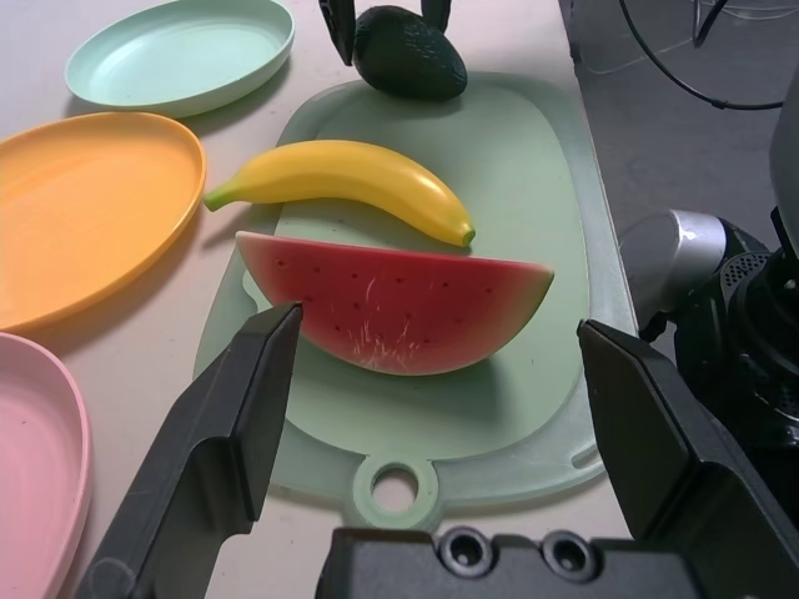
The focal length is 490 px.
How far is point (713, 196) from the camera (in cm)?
132.8
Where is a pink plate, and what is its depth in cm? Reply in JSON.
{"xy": [45, 443], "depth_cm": 22.5}
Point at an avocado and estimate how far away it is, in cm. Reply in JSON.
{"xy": [403, 56], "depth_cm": 35.2}
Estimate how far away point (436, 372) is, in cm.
21.2
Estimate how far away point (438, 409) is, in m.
0.216
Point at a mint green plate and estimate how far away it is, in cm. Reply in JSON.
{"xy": [187, 56], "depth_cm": 45.4}
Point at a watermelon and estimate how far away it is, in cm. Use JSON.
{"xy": [390, 311], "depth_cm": 20.0}
